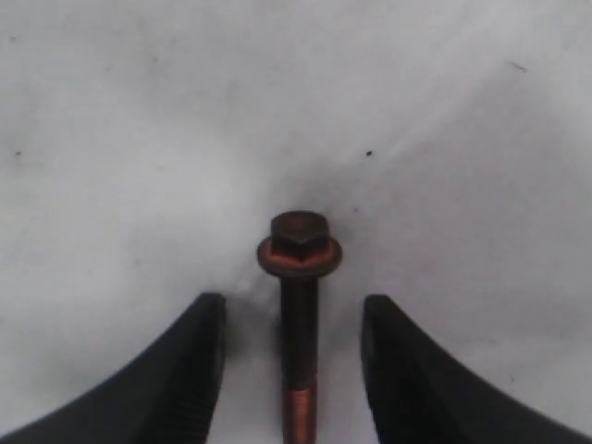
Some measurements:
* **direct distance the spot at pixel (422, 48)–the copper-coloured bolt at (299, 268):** 60 mm
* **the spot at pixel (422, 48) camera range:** 109 mm
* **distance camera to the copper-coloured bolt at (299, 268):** 101 mm
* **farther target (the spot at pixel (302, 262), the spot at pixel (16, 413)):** The spot at pixel (16, 413)
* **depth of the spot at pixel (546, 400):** 149 mm
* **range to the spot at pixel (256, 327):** 127 mm
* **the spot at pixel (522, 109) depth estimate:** 117 mm
